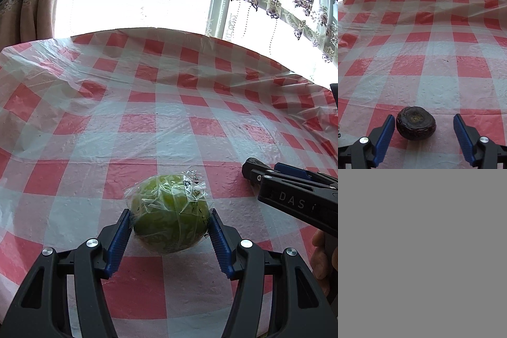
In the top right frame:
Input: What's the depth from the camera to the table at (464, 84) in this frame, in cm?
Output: 16.6 cm.
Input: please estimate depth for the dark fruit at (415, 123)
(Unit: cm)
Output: 11.1 cm.
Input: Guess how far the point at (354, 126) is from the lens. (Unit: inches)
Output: 5.5 in.
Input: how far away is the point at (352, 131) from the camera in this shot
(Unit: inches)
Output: 5.3 in.
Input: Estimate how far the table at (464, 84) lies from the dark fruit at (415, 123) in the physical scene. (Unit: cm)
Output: 9.4 cm.
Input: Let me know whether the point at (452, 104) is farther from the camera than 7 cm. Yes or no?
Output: Yes.
